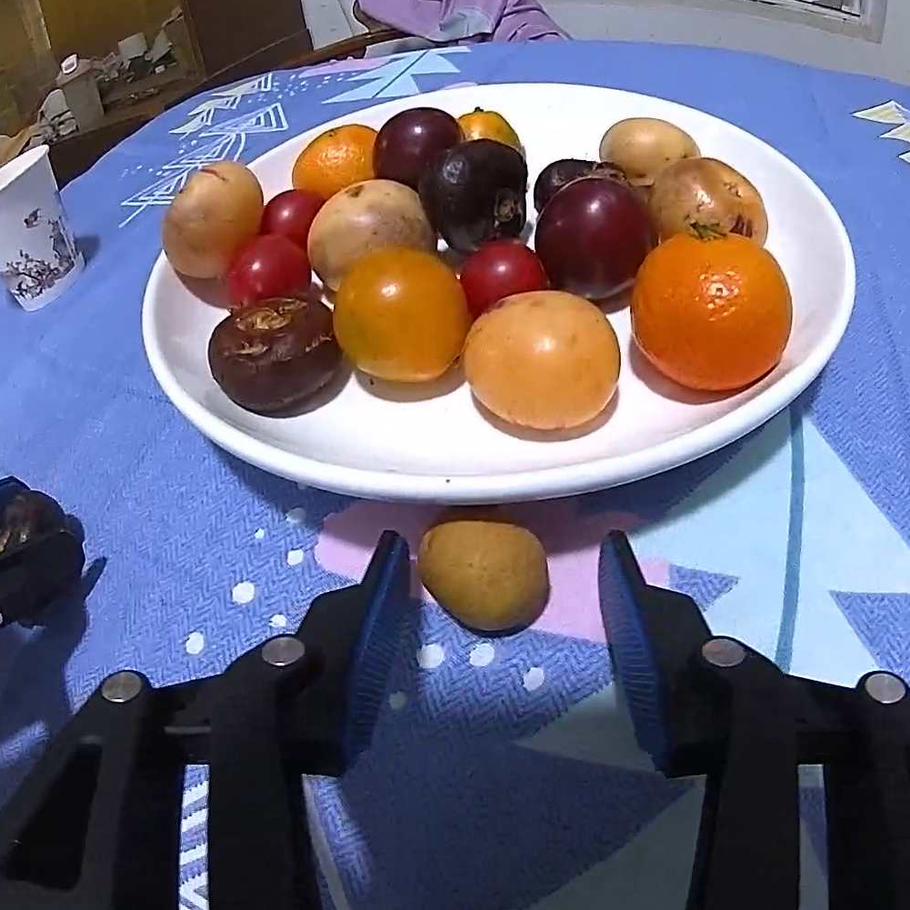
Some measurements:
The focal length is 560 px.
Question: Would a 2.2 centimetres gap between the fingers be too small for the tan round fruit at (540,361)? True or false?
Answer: True.

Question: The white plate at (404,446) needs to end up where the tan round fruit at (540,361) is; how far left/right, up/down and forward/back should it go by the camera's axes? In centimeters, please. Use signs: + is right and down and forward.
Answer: +3.5, -2.1, -1.7

